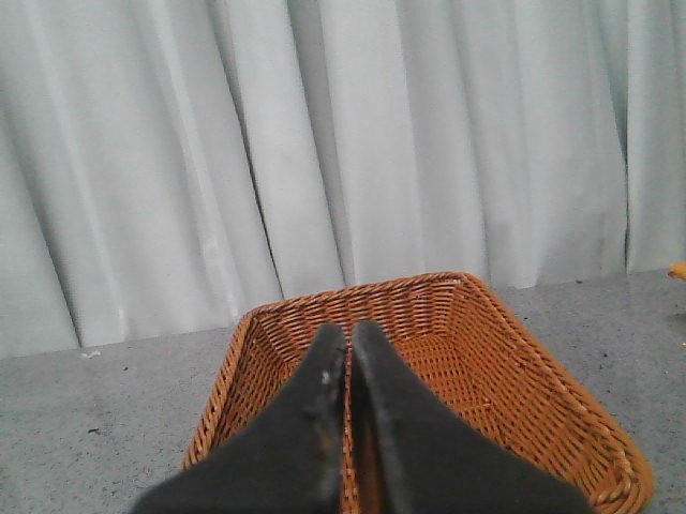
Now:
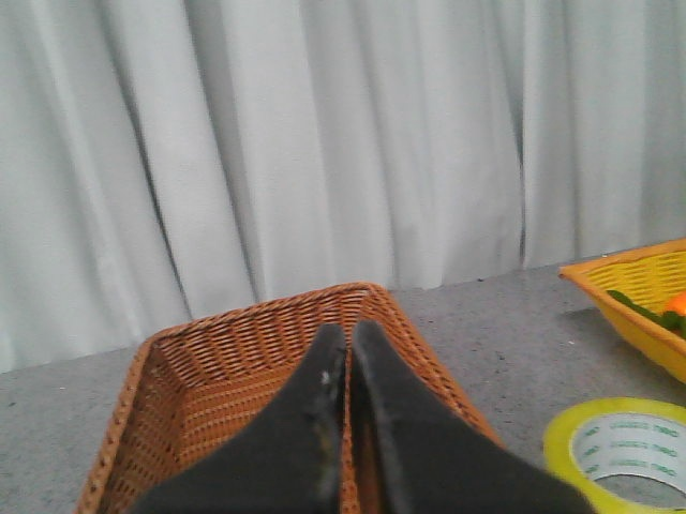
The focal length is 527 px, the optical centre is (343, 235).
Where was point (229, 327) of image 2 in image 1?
[323, 307]
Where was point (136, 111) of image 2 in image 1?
[246, 105]
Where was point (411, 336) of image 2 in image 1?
[507, 320]
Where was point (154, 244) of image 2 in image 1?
[255, 230]
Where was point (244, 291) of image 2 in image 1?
[335, 278]
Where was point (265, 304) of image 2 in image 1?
[357, 287]
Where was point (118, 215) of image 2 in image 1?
[225, 201]
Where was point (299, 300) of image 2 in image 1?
[390, 285]
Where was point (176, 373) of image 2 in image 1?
[273, 346]
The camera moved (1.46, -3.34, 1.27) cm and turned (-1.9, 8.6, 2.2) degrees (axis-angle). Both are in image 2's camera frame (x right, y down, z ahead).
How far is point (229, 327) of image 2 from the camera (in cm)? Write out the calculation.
Same point in image 1: (323, 307)
Lens distortion: small
With the camera's turn undone = (323, 307) rotated by (1.9, -8.6, -2.2) degrees = (245, 293)
Disparity in y = 293 - 327 = -34 px
Pixels from centre = 293 - 235 = 58 px
Depth = (focal length * move down - pixels from centre * move ahead) / disparity = (527 * (-3.34) - 58 * 1.27) / (-34) = (-1760.18 - 73.66) / (-34) = -1833.84 / (-34) = 53.9 cm
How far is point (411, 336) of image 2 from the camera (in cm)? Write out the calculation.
Same point in image 1: (507, 320)
Lens distortion: small
With the camera's turn undone = (507, 320) rotated by (1.9, -8.6, -2.2) degrees = (426, 295)
Disparity in y = 295 - 336 = -41 px
Pixels from centre = 295 - 235 = 60 px
Depth = (focal length * move down - pixels from centre * move ahead) / disparity = (527 * (-3.34) - 60 * 1.27) / (-41) = (-1760.18 - 76.2) / (-41) = -1836.38 / (-41) = 44.8 cm
